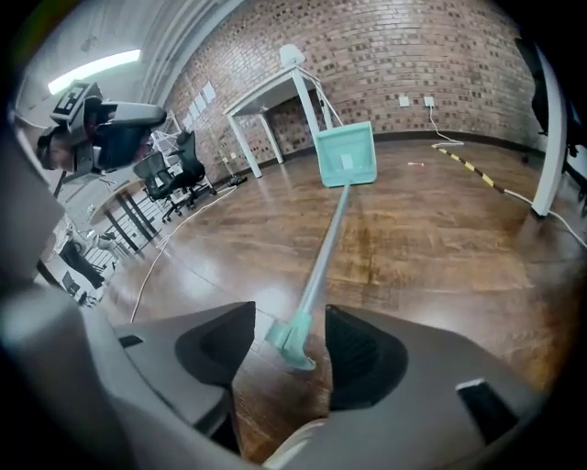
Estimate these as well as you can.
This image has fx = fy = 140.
The photo places the point at 249,184 at a depth of 124.7 cm.
The distance from the point at 299,109 to the point at 306,160 is 59.9 cm.
In camera coordinates, the point at 299,109 has a depth of 117.7 cm.
Depth-wise, of the point at 225,210 and the point at 223,274, the nearer is the point at 223,274.
The point at 280,221 lies at roughly 47.0 cm from the camera.
